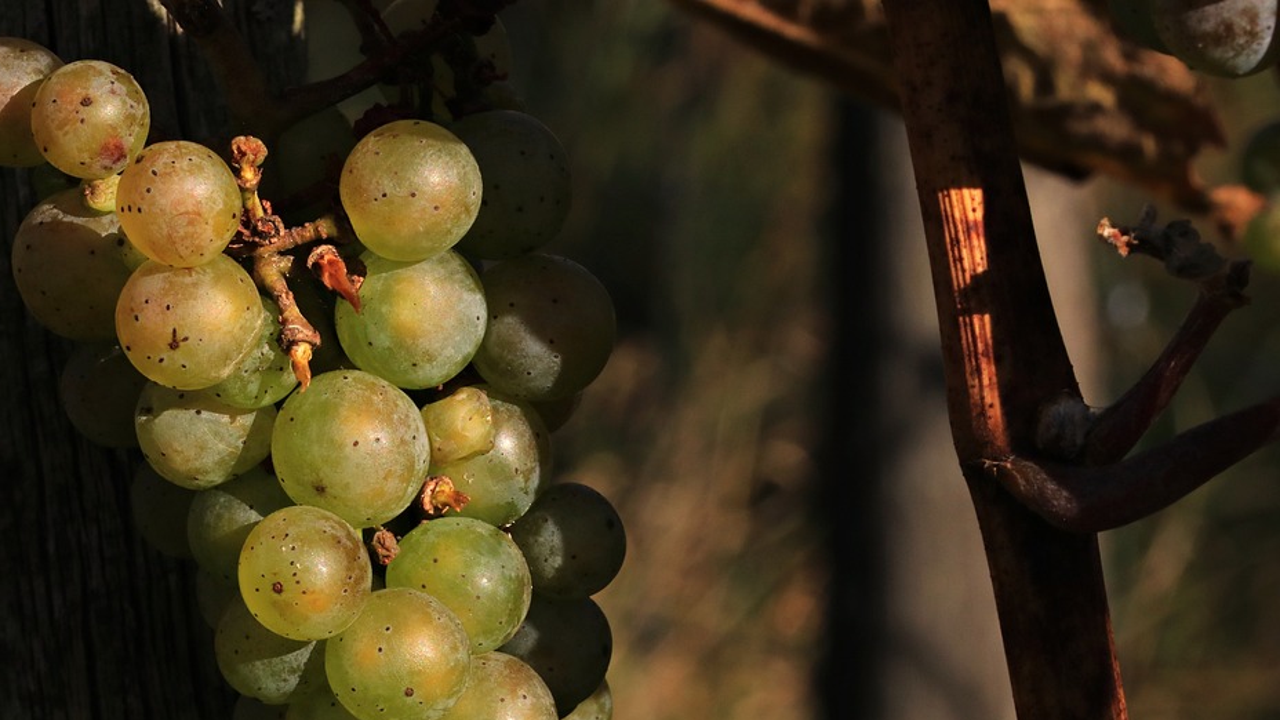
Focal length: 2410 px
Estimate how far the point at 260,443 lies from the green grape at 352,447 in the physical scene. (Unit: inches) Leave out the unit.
0.6

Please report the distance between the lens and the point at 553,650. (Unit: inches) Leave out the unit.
9.8

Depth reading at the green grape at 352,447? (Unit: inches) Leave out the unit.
8.9

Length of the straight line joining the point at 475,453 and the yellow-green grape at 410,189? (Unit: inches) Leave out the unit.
1.1

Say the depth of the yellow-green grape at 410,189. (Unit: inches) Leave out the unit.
8.9

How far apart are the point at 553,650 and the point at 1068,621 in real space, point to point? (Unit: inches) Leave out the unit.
2.0

